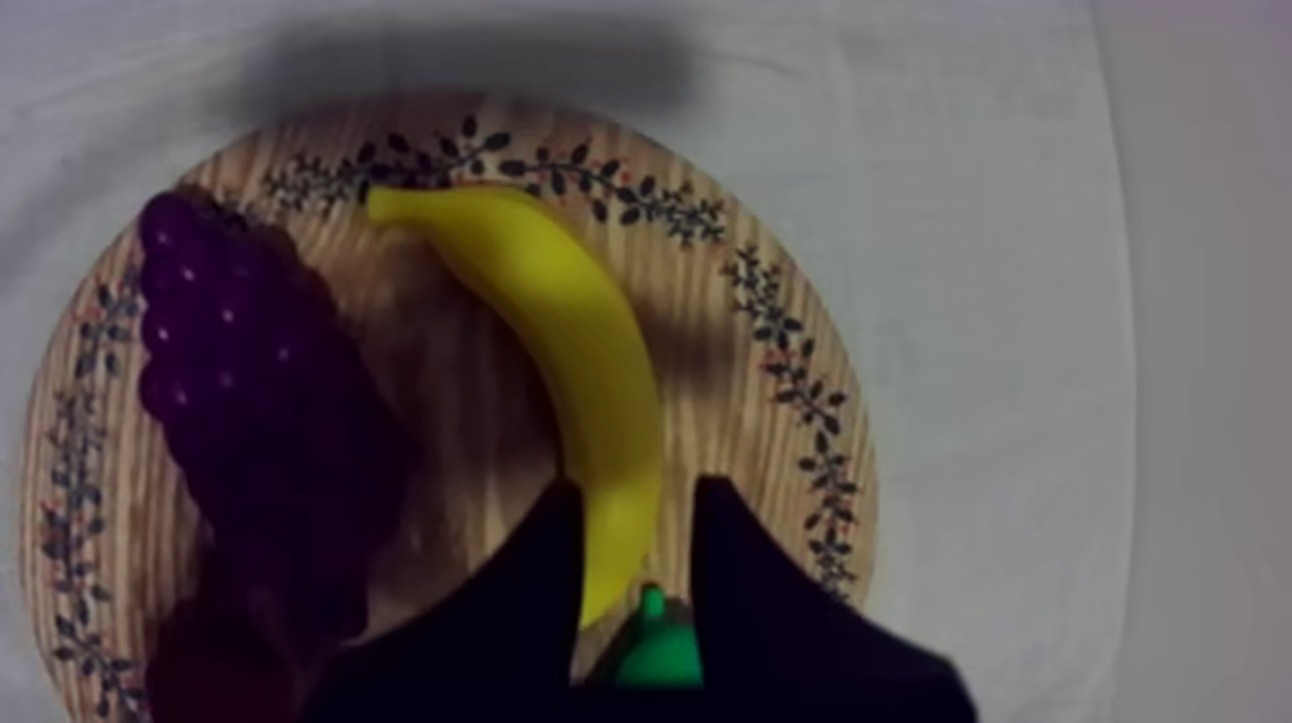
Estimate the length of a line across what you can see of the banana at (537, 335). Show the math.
Actual span ~ 12.0 cm
Opposite edges: (462, 188), (648, 551)
Span in pixels = sqrt((648 - 462)**2 + (551 - 188)**2) = 408 px
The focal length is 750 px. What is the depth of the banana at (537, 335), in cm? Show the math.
Distance from the camera = focal length * actual span / span in pixels = 750 * 12.0 / 408 = 22.1 cm
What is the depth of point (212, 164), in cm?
18.5
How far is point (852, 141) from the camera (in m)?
0.273
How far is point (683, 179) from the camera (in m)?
0.240
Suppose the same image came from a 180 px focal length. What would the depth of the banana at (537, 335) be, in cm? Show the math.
Distance from the camera = focal length * actual span / span in pixels = 180 * 12.0 / 408 = 5.3 cm
